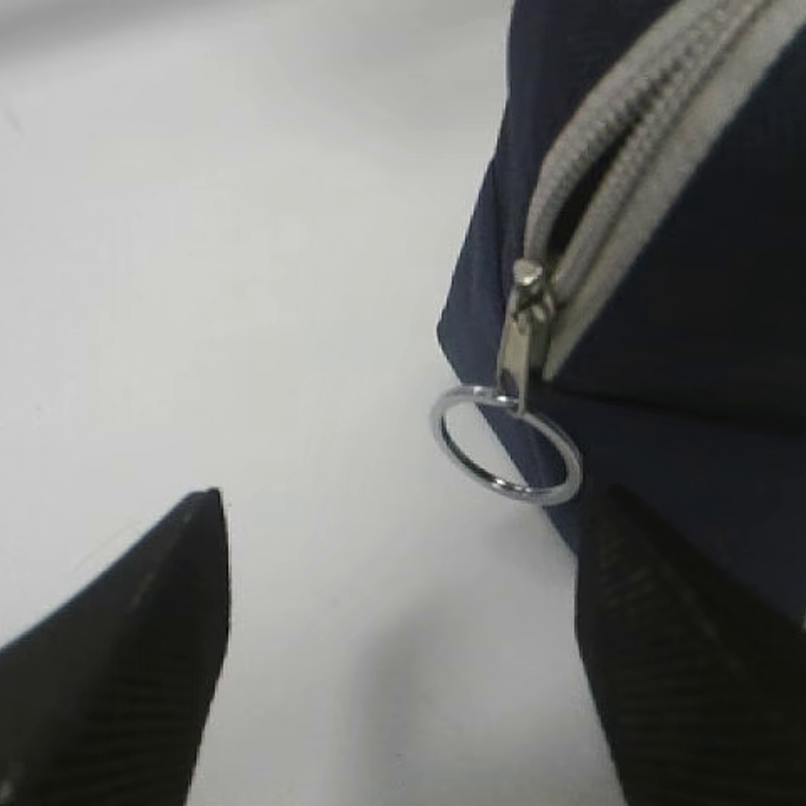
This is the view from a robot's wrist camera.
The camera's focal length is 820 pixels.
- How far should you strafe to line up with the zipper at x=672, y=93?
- right: 32mm
